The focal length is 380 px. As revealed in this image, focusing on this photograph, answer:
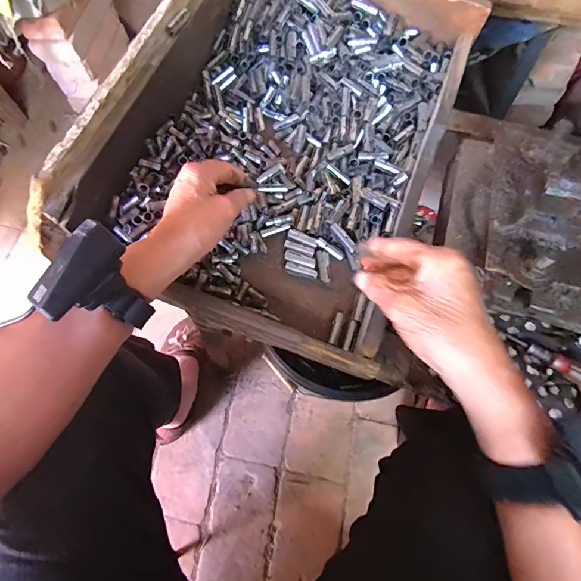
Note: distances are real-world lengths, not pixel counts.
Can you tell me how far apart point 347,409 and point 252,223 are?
466 millimetres

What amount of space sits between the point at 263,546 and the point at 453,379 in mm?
601

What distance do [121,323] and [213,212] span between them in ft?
0.39

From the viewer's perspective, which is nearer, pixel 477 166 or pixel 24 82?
pixel 477 166

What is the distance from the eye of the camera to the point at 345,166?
19.43 inches

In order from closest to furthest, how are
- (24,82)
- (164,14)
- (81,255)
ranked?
(81,255), (164,14), (24,82)

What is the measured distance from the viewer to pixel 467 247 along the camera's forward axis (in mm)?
437

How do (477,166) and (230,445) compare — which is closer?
(477,166)

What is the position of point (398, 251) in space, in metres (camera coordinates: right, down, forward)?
(0.085, -0.033, 0.311)

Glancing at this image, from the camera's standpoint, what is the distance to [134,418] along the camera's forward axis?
0.43 metres

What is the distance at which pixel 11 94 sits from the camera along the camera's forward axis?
91.5 cm

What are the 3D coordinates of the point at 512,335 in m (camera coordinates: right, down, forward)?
(0.233, 0.046, 0.428)

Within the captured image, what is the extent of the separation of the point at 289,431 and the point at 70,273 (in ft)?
1.96

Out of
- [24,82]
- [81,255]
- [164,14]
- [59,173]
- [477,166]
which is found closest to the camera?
[81,255]

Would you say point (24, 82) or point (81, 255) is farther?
point (24, 82)

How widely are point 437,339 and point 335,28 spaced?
0.43 m

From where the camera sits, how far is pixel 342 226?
466mm

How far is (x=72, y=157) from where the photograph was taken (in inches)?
13.79

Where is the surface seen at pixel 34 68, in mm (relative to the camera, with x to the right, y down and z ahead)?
(-673, -584, 928)

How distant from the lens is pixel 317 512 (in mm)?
719

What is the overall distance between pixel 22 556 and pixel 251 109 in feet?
1.70

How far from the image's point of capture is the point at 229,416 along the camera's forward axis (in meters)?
0.76

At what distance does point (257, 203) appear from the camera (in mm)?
462
